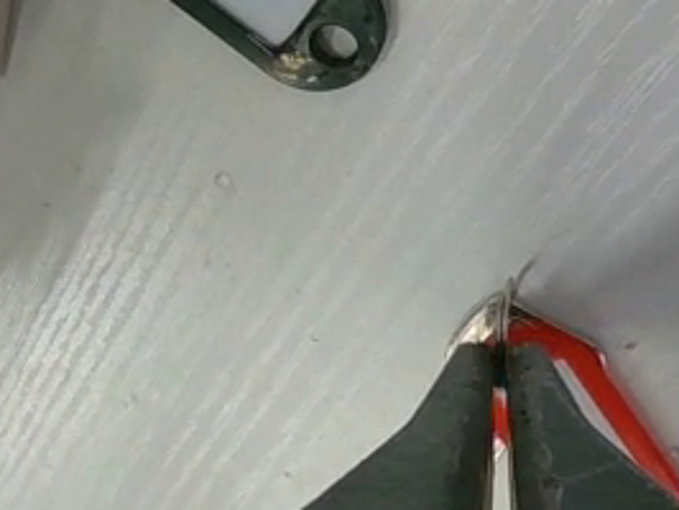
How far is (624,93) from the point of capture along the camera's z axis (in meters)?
0.135

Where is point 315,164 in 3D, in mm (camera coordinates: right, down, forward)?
(-3, -14, 159)

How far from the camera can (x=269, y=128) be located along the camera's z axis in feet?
0.521

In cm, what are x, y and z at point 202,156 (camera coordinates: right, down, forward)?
(-2.1, -1.6, 16.6)

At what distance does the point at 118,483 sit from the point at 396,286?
0.264 ft

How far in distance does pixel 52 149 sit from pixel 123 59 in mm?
23

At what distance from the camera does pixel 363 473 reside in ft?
0.310

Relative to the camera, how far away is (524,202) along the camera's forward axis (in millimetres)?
148

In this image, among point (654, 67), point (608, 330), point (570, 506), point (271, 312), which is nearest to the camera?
point (570, 506)

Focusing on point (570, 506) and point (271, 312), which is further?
point (271, 312)

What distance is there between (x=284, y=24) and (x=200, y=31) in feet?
0.055

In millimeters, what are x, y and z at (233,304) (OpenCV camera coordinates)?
(-18, 9, 177)

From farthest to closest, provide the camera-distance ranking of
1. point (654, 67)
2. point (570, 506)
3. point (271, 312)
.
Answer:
point (271, 312) → point (654, 67) → point (570, 506)

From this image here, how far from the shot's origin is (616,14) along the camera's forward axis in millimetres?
130

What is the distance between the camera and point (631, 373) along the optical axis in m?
0.154

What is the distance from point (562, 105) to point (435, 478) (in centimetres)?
6.7

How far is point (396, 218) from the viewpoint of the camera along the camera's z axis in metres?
0.158

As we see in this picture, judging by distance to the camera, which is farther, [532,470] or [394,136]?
[394,136]

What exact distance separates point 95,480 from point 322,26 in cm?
11.3

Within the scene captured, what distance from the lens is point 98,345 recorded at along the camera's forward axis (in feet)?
0.635

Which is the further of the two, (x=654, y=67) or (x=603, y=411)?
(x=603, y=411)

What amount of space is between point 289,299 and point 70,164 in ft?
0.141

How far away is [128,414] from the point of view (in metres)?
0.199
